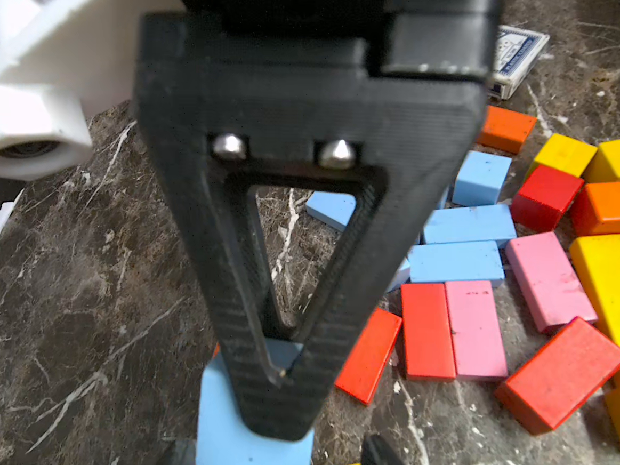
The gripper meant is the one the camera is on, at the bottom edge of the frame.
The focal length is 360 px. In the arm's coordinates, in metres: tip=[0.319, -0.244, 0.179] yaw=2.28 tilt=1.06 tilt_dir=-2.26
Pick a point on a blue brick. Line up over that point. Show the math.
Blue brick: at (442, 262)
Going straight down, the gripper lands at: (272, 449)
Gap right in the image ≈ 0.084 m
Gap up in the image ≈ 0.122 m
Image right, in the arm's axes = (cos(yaw), sin(yaw)) = (cos(2.28), sin(2.28)) = (-0.651, 0.759)
Image up, in the arm's axes = (-sin(yaw), cos(yaw)) = (-0.759, -0.651)
Move = gap right · image right + gap up · image up = 0.084 · (-0.651, 0.759) + 0.122 · (-0.759, -0.651) = (-0.147, -0.016) m
Goal = tip + move = (0.319, -0.244) + (-0.147, -0.016) = (0.172, -0.260) m
Length of the move = √((-0.147)² + (-0.016)²) = 0.148 m
Lined up before moving (within 0.02 m)? 0.148 ≥ 0.02, so no
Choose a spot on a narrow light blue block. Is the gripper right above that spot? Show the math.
Narrow light blue block: at (485, 168)
Going straight down, the gripper lands at: (272, 449)
Gap right in the image ≈ 0.127 m
Gap up in the image ≈ 0.181 m
Image right, in the arm's axes = (cos(yaw), sin(yaw)) = (cos(2.28), sin(2.28)) = (-0.651, 0.759)
Image up, in the arm's axes = (-sin(yaw), cos(yaw)) = (-0.759, -0.651)
Move = gap right · image right + gap up · image up = 0.127 · (-0.651, 0.759) + 0.181 · (-0.759, -0.651) = (-0.220, -0.021) m
Goal = tip + move = (0.319, -0.244) + (-0.220, -0.021) = (0.099, -0.265) m
Length of the move = √((-0.220)² + (-0.021)²) = 0.221 m
Lined up (within 0.02 m)? 0.221 ≥ 0.02, so no
